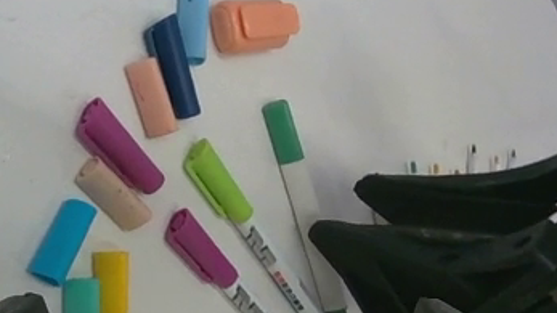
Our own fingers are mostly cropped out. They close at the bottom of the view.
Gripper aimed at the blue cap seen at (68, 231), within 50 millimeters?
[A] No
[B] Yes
A
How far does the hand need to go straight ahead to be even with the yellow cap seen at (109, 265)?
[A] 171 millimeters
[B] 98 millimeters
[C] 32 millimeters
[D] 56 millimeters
D
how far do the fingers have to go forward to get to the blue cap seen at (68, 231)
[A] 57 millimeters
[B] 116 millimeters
A
